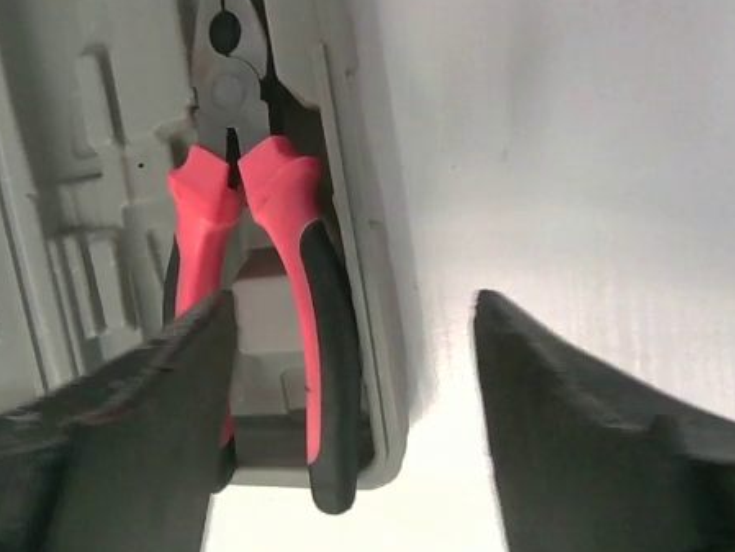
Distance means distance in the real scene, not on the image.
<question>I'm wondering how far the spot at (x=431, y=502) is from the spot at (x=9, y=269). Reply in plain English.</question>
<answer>The straight-line distance between the spot at (x=9, y=269) and the spot at (x=431, y=502) is 173 mm.</answer>
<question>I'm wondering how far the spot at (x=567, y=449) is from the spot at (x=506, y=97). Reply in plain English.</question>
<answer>The straight-line distance between the spot at (x=506, y=97) and the spot at (x=567, y=449) is 117 mm.</answer>
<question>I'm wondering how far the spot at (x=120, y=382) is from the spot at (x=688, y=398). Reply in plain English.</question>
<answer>The straight-line distance between the spot at (x=688, y=398) and the spot at (x=120, y=382) is 160 mm.</answer>
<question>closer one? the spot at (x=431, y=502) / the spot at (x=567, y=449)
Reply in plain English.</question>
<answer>The spot at (x=431, y=502) and the spot at (x=567, y=449) differ in depth, and the closer of them is the spot at (x=567, y=449).</answer>
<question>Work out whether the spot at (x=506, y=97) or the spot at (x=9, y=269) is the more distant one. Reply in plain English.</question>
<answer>Seen from the camera, of the spot at (x=506, y=97) and the spot at (x=9, y=269) the further one is the spot at (x=9, y=269).</answer>
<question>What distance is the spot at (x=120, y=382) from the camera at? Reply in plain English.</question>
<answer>The spot at (x=120, y=382) lies at roughly 91 mm from the camera.</answer>
